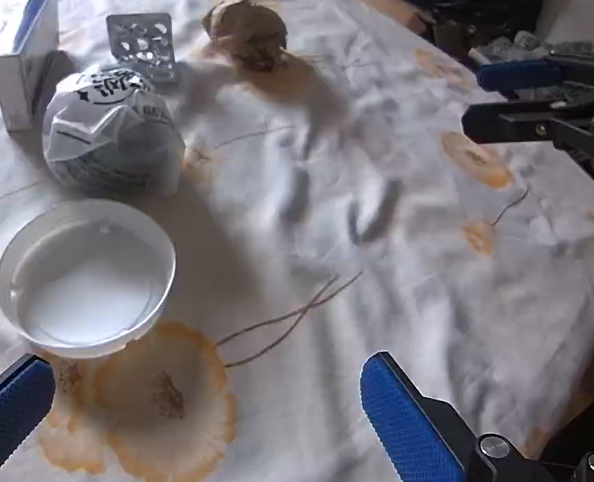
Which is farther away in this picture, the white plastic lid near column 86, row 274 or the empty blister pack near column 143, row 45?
empty blister pack
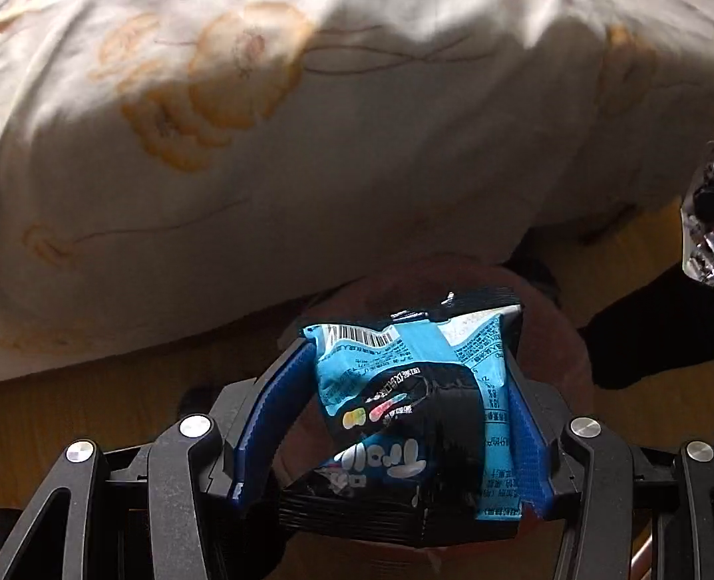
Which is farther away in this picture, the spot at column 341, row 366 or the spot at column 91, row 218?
spot at column 91, row 218
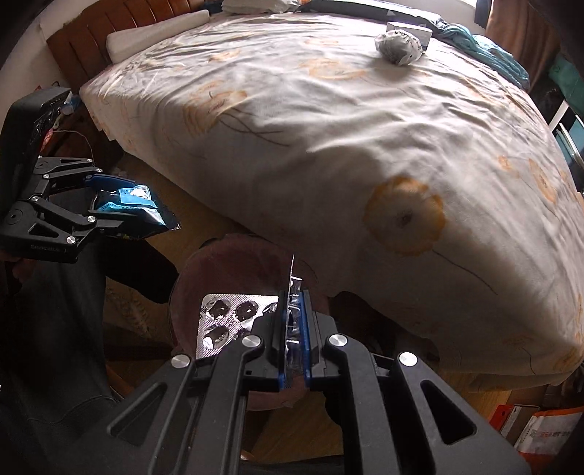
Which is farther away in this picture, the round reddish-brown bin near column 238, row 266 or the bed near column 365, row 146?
round reddish-brown bin
